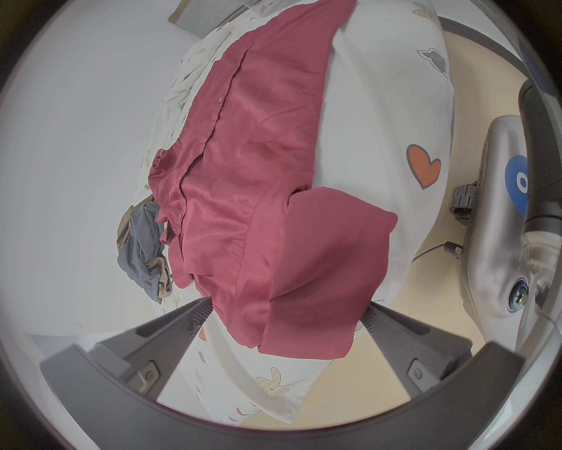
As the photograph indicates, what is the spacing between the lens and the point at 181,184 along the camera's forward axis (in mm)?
254

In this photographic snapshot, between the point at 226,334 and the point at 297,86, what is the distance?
1.170 ft

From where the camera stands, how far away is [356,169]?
0.11 meters

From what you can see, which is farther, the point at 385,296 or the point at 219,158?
the point at 219,158

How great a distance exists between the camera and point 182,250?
0.26m

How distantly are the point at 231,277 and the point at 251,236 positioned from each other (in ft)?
0.30

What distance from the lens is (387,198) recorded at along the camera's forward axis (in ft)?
0.33

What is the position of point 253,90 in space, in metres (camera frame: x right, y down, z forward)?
(-0.044, -0.212, 0.187)

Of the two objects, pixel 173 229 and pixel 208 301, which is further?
pixel 173 229

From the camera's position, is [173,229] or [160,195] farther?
[160,195]

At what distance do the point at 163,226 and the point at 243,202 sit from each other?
490mm

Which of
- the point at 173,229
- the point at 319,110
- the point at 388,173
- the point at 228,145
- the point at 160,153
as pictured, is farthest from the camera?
the point at 160,153

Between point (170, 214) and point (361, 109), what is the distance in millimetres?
383

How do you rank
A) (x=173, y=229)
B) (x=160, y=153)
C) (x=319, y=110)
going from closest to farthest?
1. (x=319, y=110)
2. (x=173, y=229)
3. (x=160, y=153)

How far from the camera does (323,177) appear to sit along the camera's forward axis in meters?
0.13

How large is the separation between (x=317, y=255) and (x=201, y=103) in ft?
1.63

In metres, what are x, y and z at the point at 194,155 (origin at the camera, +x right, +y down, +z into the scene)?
(-0.190, -0.153, 0.289)

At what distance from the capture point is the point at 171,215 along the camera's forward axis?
0.30 m

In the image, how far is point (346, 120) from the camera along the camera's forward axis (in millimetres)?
115

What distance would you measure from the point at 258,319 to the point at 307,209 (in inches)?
3.56

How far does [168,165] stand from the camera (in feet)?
1.23

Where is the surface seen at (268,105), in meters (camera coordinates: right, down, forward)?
(-0.016, -0.151, 0.162)

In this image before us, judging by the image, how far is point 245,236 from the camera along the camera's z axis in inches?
5.81
